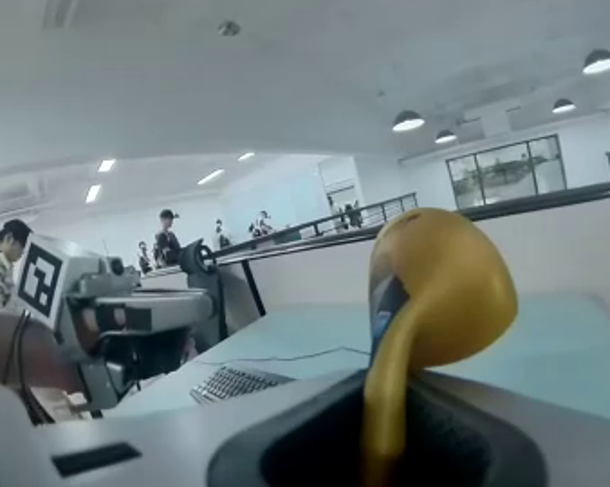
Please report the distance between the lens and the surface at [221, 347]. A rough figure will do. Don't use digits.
Ninety-nine centimetres
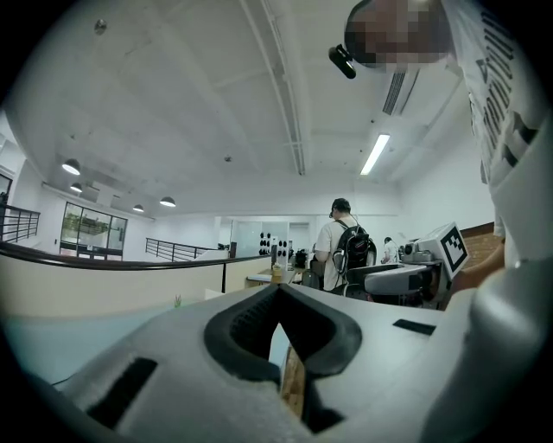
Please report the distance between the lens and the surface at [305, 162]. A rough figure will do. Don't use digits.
Three hundred nineteen centimetres
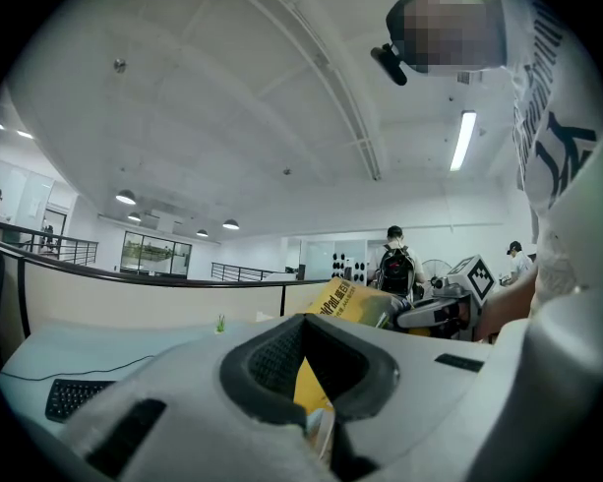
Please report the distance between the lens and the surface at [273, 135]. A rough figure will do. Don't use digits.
Two hundred fifty-two centimetres
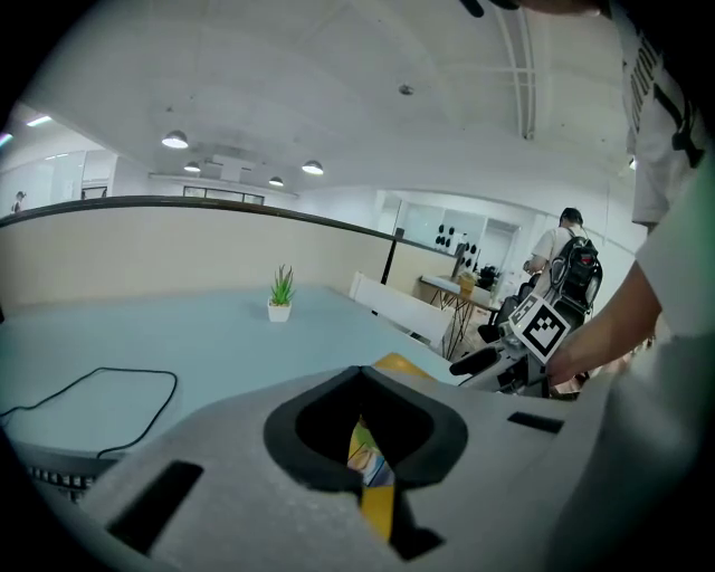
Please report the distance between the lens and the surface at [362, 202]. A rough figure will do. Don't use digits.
Four hundred thirty-seven centimetres
